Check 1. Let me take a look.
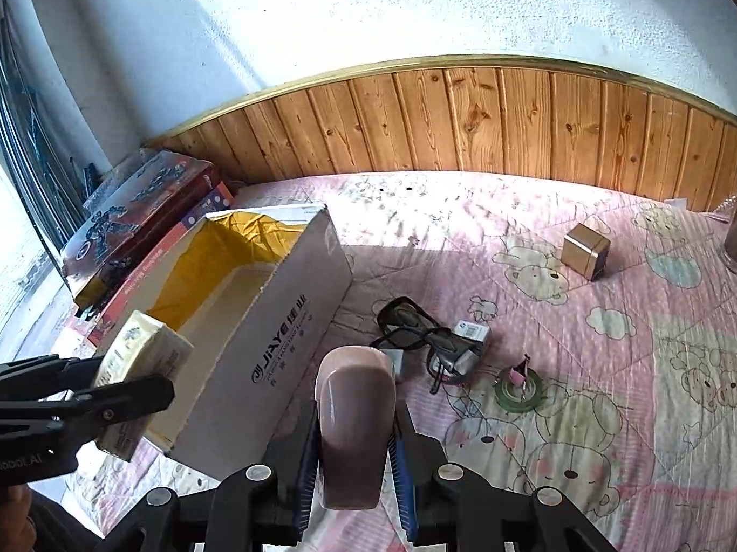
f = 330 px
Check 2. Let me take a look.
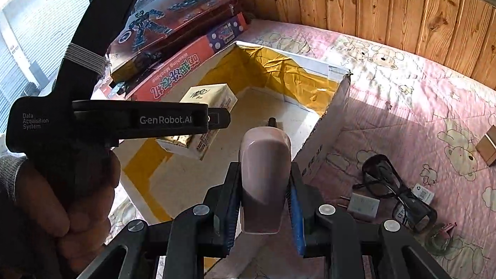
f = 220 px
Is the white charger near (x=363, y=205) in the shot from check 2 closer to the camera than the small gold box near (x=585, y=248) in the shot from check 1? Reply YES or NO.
YES

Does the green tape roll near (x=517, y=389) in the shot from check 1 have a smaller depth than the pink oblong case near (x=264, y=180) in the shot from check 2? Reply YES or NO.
NO

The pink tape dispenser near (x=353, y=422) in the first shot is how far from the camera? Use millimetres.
97

